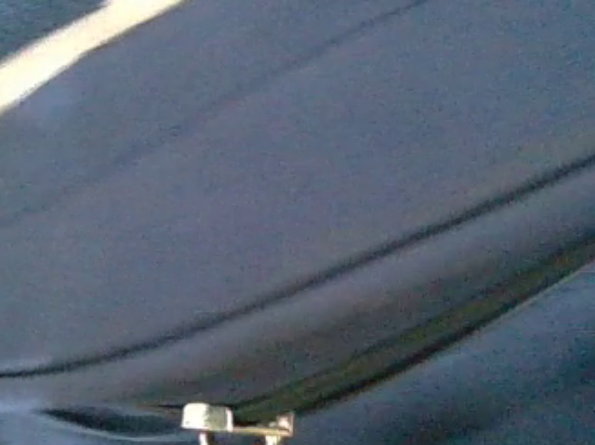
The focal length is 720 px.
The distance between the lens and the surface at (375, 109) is 4.1 inches.
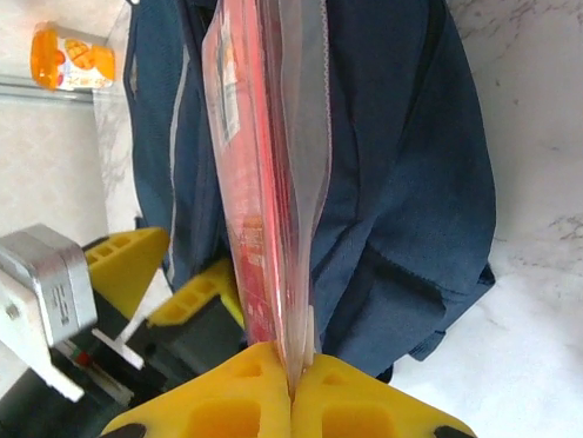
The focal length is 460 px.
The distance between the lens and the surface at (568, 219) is 8.7 inches.
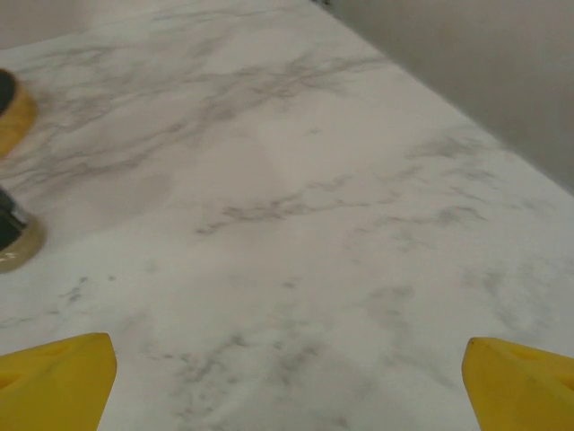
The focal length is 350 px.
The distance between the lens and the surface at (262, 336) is 6.4 inches.
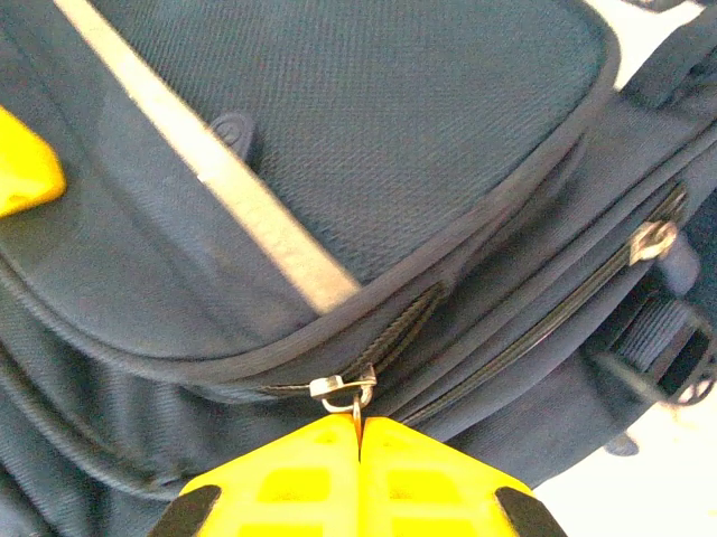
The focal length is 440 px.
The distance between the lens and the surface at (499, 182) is 4.5 inches.
